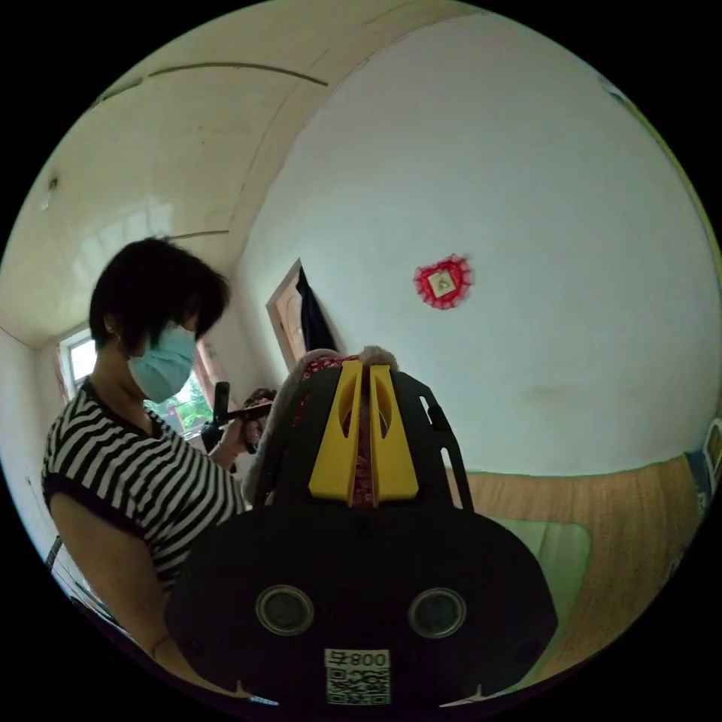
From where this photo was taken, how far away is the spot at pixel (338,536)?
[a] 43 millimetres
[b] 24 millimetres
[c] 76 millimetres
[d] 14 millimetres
a
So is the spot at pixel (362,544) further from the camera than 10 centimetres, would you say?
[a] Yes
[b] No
b
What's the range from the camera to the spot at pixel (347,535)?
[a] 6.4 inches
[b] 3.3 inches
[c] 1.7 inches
c
